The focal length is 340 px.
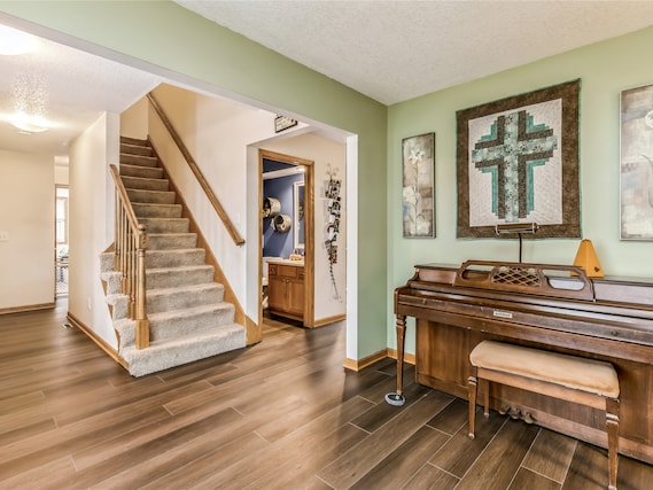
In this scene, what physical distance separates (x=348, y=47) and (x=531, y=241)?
1.88 m

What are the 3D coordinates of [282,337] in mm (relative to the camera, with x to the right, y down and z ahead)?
(-505, 1088, 4036)

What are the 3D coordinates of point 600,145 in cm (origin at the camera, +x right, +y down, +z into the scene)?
(176, -64, 216)

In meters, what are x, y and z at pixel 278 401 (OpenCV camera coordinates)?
(-0.34, 1.12, 2.49)

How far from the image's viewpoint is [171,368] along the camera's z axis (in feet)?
10.2

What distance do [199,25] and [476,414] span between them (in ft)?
9.79

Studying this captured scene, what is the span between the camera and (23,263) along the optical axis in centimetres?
540

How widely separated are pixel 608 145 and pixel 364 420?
2.34 m

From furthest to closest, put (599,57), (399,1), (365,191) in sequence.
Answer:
(365,191), (599,57), (399,1)

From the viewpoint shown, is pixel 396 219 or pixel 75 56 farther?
pixel 396 219

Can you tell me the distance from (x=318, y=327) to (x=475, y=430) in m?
2.58

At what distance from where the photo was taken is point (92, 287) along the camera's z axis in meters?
3.84

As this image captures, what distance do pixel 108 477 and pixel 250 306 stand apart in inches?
85.5

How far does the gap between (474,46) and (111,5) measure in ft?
6.90

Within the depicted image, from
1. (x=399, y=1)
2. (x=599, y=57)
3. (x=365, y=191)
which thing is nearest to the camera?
(x=399, y=1)

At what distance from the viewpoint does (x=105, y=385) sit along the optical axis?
2.76m

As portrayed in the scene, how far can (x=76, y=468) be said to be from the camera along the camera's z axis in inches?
70.7

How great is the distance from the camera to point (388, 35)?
215cm

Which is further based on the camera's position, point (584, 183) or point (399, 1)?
point (584, 183)

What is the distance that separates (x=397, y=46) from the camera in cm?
228

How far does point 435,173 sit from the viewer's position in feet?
9.76

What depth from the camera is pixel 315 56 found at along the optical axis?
8.03 ft

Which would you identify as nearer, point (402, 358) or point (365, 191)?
point (402, 358)
